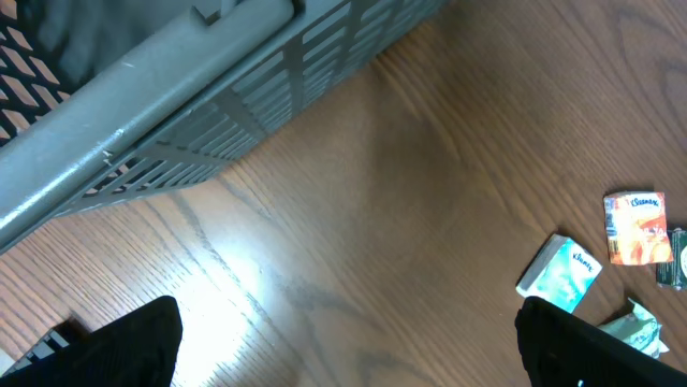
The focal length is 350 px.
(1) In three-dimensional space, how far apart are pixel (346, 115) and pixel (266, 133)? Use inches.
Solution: Around 3.6 in
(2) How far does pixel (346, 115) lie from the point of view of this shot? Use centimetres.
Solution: Around 36.0 cm
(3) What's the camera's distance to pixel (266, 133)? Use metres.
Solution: Around 0.307 m
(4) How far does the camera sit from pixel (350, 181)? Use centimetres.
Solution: Around 35.9 cm
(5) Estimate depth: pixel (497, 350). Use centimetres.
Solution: Around 36.9 cm
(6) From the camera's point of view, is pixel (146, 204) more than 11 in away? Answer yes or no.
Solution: Yes
